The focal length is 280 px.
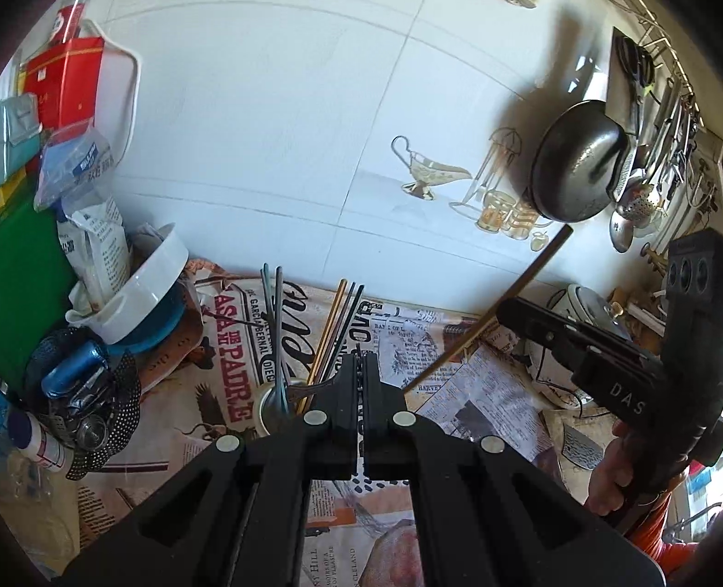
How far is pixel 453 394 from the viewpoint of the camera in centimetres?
46.6

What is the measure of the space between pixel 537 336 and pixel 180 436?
0.388 meters

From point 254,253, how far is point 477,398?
0.471 m

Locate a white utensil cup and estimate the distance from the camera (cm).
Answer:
(270,411), 26.9 cm

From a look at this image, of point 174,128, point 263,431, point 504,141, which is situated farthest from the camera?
point 504,141

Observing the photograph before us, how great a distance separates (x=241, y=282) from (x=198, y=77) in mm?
314

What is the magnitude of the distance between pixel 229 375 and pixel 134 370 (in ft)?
0.465

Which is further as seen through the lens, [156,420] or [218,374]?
[218,374]

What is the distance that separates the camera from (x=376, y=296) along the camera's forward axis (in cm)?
51.9

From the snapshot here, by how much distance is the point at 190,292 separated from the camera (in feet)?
1.113

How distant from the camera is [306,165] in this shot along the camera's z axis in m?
0.342

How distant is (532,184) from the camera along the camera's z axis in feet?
1.149

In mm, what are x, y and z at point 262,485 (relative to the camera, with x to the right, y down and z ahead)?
(-23, 45, 51)

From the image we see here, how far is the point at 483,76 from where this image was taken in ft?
0.869

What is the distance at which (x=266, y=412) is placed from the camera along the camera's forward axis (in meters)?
0.263

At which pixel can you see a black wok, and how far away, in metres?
(577, 175), 0.294 metres

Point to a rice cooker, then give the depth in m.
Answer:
(586,303), 0.461 m

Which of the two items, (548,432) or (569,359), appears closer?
(569,359)

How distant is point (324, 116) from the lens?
0.982 ft

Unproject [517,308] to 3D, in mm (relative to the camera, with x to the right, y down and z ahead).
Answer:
(90, 9, 146)
